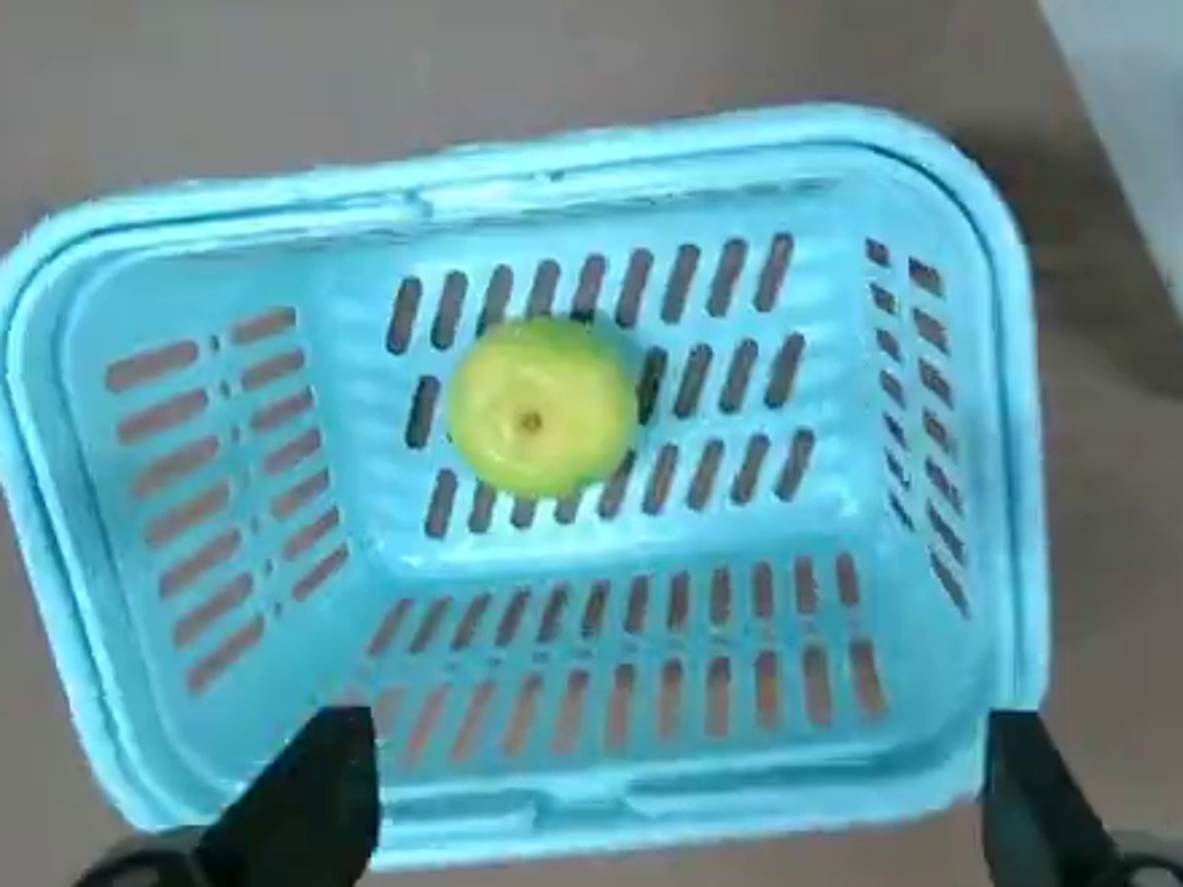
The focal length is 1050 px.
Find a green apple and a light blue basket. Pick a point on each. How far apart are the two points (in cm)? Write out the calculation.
Green apple: at (539, 407), depth ≈ 43.4 cm
Light blue basket: at (522, 176), depth ≈ 30.0 cm
Offset across the image ≈ 7.2 cm
Depth offset = 43.4 − 30.0 = 13.4 cm
Straight-line distance = √(offset across the image² + depth offset²) = √(7.2² + 13.4²) = 15.2 cm
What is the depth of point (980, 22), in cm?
45.9
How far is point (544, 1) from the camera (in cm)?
45.8
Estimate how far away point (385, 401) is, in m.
0.502
